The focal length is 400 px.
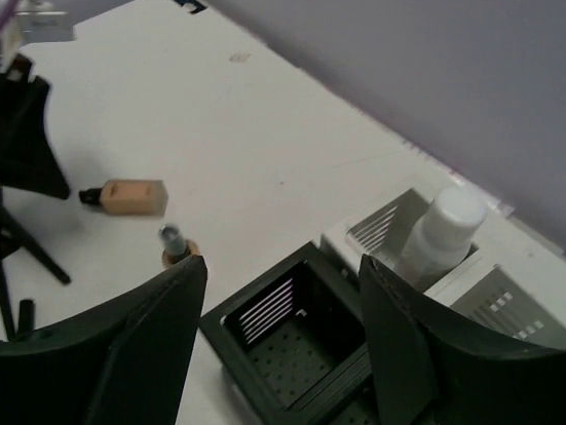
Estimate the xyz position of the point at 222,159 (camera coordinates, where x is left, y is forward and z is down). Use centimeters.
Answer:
(8.0, 53.7, -7.0)

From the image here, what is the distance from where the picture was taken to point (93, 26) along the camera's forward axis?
717mm

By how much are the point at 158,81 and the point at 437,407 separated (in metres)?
0.646

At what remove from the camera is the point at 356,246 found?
1.014 ft

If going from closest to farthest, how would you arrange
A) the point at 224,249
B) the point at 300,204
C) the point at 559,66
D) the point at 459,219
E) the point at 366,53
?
the point at 459,219 < the point at 559,66 < the point at 224,249 < the point at 300,204 < the point at 366,53

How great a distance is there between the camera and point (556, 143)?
407 millimetres

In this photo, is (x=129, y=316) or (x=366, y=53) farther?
(x=366, y=53)

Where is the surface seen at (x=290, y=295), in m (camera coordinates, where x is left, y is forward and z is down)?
(-0.006, 0.341, 0.070)

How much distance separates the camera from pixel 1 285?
43.4 cm

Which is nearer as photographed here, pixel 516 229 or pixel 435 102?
pixel 516 229

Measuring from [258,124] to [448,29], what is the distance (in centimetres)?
26.7

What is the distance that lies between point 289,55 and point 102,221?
39.9 cm

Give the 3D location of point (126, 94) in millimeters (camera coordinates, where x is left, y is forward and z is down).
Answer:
(233, 613, -176)

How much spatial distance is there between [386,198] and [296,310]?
0.450ft

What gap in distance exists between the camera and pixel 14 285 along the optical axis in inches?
17.37

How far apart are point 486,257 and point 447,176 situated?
0.238 meters

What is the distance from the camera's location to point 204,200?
1.637 ft

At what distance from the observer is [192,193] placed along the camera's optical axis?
0.506m

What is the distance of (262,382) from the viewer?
257 mm

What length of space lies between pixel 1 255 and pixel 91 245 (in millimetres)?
98

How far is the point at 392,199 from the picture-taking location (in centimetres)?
33.4

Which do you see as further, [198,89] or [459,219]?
[198,89]

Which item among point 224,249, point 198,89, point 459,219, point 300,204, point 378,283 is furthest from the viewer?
point 198,89
